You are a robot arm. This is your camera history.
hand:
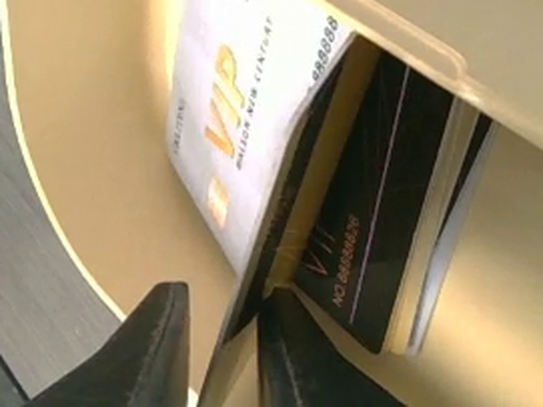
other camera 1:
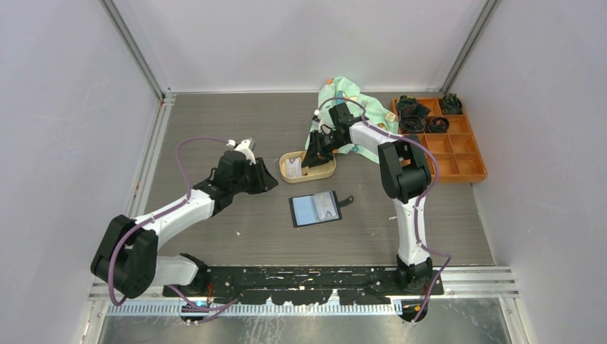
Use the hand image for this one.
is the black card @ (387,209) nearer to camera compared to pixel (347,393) No.
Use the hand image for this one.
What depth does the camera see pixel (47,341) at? 39.3 centimetres.
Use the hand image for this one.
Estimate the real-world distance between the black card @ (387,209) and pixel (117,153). 7.1 centimetres.
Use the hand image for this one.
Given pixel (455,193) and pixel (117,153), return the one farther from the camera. Pixel (117,153).
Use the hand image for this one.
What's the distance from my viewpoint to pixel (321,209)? 16.3 centimetres.
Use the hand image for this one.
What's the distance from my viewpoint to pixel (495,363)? 16.5 centimetres.
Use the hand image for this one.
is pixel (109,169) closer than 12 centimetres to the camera No.
